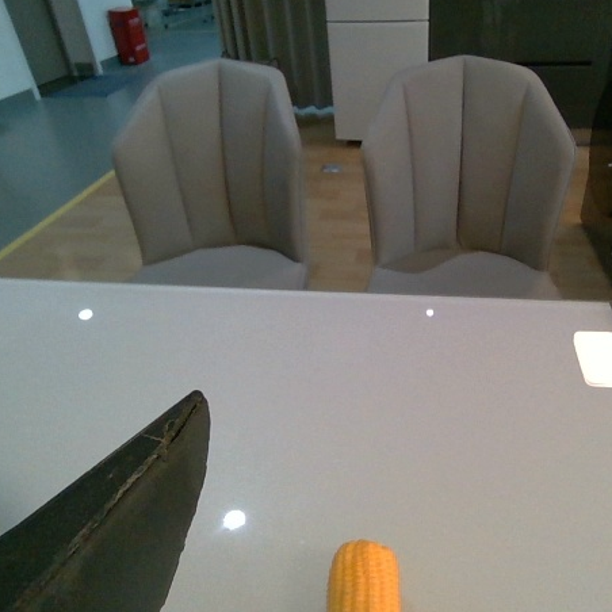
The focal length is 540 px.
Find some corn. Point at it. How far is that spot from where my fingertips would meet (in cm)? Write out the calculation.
Where the fingertips would meet: pixel (428, 414), depth ≈ 10.0 cm
Corn: pixel (363, 574), depth ≈ 35.8 cm
Forward = object depth − fingertip depth = 35.8 − 10.0 = 25.8 cm
Right of the fingertips ≈ -2.3 cm
Down from the fingertips ≈ 16.6 cm
Straight-line distance = √(forward² + right² + down²) = √(25.8² + (-2.3)² + 16.6²) = 30.8 cm
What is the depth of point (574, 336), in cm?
68.6
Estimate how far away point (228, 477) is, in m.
0.508
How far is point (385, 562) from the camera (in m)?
0.373
